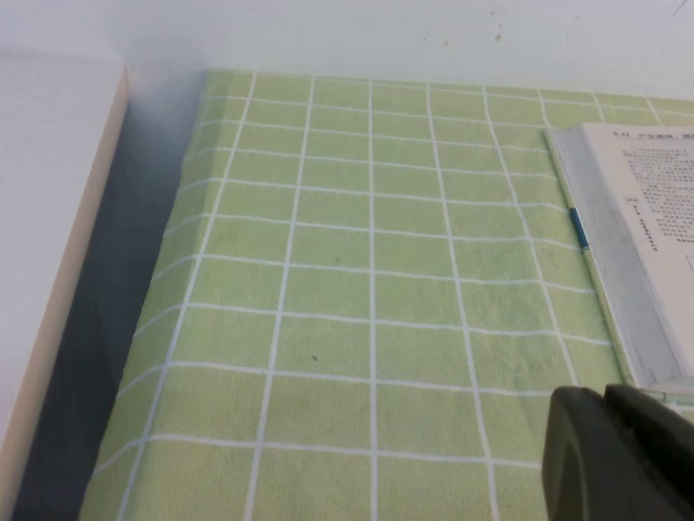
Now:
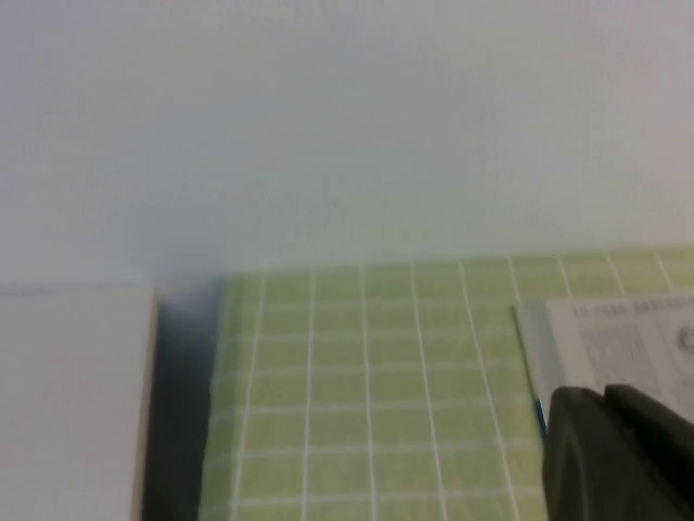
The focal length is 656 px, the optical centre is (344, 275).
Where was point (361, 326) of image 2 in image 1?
[367, 128]
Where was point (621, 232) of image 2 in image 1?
[667, 69]
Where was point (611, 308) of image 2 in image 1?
[655, 137]
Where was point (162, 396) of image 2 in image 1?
[119, 239]
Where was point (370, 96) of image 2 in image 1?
out of view
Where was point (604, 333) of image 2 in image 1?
[650, 155]
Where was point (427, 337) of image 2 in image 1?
[444, 145]
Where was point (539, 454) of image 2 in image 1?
[575, 254]
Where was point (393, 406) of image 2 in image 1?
[402, 197]
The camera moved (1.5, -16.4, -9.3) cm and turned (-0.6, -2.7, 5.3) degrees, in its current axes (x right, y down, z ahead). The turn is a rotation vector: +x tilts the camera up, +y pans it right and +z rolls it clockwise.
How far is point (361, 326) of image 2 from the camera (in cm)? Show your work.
In image 1: (367, 128)
Lens distortion: small
Corrected for the turn = (367, 128) rotated by (0.6, 2.7, -5.3) degrees = (384, 117)
Shift in y = 117 - 326 = -209 px
Pixels from centre = 117 - 275 = -158 px
Depth = (focal length · move down - pixels from centre · move ahead) / shift = (656 · (-16.4) - (-158) · (-9.3)) / (-209) = (-10758.4 - 1469.4) / (-209) = -12227.8 / (-209) = 58.5 cm
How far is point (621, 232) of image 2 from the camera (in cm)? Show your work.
In image 1: (667, 69)
Lens distortion: small
Corrected for the turn = (667, 69) rotated by (0.6, 2.7, -5.3) degrees = (686, 25)
Shift in y = 25 - 232 = -207 px
Pixels from centre = 25 - 275 = -250 px
Depth = (focal length · move down - pixels from centre · move ahead) / shift = (656 · (-16.4) - (-250) · (-9.3)) / (-207) = (-10758.4 - 2325) / (-207) = -13083.4 / (-207) = 63.2 cm
